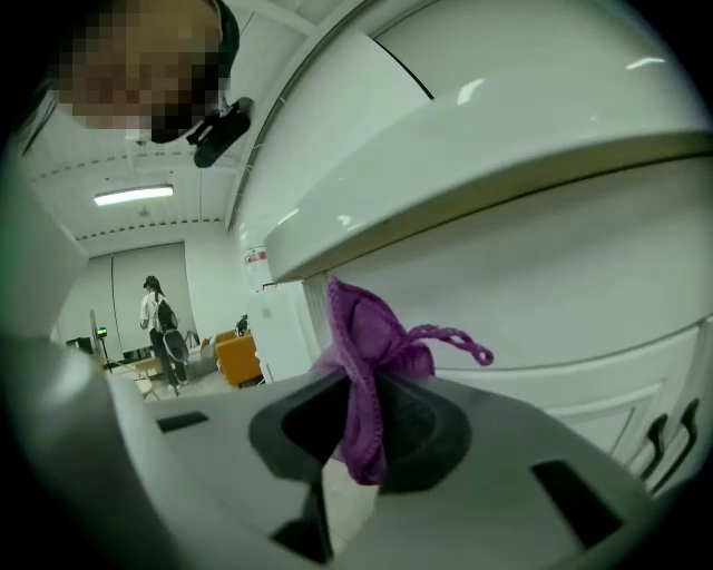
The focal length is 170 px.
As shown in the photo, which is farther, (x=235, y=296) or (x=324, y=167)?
(x=235, y=296)

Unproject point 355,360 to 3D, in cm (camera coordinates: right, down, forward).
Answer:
(-0.3, 4.4, 9.1)

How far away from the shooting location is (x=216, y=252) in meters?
2.58

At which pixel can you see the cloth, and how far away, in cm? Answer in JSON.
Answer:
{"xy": [367, 352], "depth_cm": 9.6}

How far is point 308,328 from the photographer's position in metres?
1.19

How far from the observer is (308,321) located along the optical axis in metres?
1.18

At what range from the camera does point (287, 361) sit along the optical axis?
0.98m

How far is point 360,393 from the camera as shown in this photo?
0.09m

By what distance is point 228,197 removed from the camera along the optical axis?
230.2 centimetres

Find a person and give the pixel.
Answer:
(162, 323)

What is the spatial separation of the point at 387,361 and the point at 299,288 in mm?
1162

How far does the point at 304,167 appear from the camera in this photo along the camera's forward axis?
0.95 meters

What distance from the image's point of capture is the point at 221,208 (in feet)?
8.02

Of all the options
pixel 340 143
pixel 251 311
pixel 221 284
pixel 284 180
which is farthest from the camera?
pixel 221 284

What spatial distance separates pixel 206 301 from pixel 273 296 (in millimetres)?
2574

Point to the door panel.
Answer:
(557, 277)

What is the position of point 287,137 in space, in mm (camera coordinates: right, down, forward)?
(-612, -1207, 1070)

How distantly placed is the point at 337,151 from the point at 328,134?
182 mm

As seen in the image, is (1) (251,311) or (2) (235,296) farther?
(2) (235,296)

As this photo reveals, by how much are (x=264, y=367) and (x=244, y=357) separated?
20.15 inches
